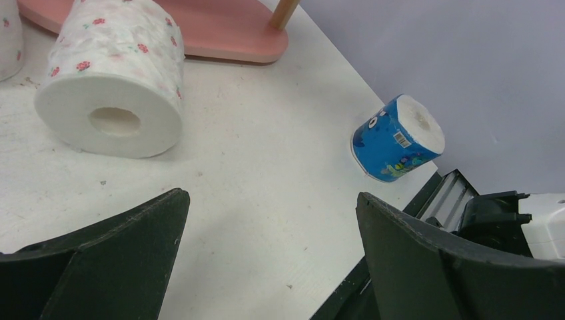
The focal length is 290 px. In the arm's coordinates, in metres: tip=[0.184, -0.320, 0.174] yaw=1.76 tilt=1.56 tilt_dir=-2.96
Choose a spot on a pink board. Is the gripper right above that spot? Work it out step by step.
Pink board: pixel (228, 33)
Spot straight below the gripper: (186, 278)
Offset right in the image ≈ -0.022 m (measured parallel to the ground, though from here the point appears right of the landing spot)
Offset up in the image ≈ 0.351 m
Image right, in the arm's axes = (cos(yaw), sin(yaw)) = (cos(1.76), sin(1.76)) = (-0.188, 0.982)
Image up, in the arm's axes = (-sin(yaw), cos(yaw)) = (-0.982, -0.188)
Move = offset right × image right + offset up × image up = -0.022 × (-0.188, 0.982) + 0.351 × (-0.982, -0.188) = (-0.341, -0.088) m
Target = tip + move = (0.184, -0.320) + (-0.341, -0.088) = (-0.157, -0.408) m
Distance to move = √((-0.341)² + (-0.088)²) = 0.352 m
Lined up (within 0.02 m)? 0.352 ≥ 0.02, so no
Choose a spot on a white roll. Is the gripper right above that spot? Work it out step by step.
White roll: pixel (108, 97)
Spot straight below the gripper: (186, 278)
Offset right in the image ≈ -0.105 m
Offset up in the image ≈ 0.096 m
Image right, in the arm's axes = (cos(yaw), sin(yaw)) = (cos(1.76), sin(1.76)) = (-0.188, 0.982)
Image up, in the arm's axes = (-sin(yaw), cos(yaw)) = (-0.982, -0.188)
Move = offset right × image right + offset up × image up = -0.105 × (-0.188, 0.982) + 0.096 × (-0.982, -0.188) = (-0.075, -0.121) m
Target = tip + move = (0.184, -0.320) + (-0.075, -0.121) = (0.109, -0.441) m
Distance to move = √((-0.075)² + (-0.121)²) = 0.142 m
Lined up (within 0.02 m)? 0.142 ≥ 0.02, so no
